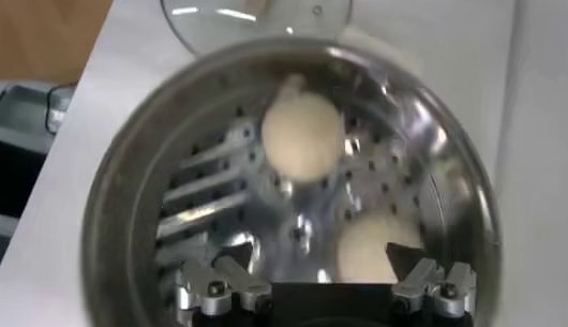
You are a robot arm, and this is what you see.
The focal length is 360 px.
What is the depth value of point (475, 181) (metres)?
0.262
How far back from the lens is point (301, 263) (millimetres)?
312
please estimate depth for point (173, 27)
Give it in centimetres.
52.6
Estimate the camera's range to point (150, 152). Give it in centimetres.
30.8
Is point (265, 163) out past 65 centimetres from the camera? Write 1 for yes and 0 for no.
0
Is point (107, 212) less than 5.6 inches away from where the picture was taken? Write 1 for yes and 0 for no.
0
